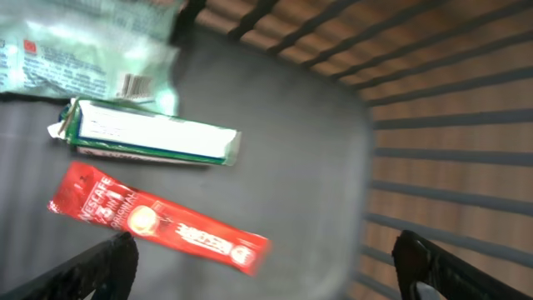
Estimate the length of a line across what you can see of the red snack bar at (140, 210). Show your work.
Real size ≈ 16.5 cm
Edge pixels: (60, 185), (266, 251)
Size in pixels = √((266 - 60)² + (251 - 185)²) = 216 px
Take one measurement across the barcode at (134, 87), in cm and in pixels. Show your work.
Real size ≈ 1.4 cm
Edge pixels: (134, 75), (134, 98)
Size in pixels = 98 - 75 = 23 px
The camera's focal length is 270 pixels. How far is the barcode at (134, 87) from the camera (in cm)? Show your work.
Depth = focal length × real size / size in pixels = 270 × 1.4 / 23 = 16.4 cm
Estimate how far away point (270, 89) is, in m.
0.24
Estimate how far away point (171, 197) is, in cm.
20.3
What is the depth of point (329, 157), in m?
0.28
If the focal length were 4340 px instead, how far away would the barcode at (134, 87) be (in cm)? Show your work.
Depth = focal length × real size / size in pixels = 4340 × 1.4 / 23 = 264.2 cm
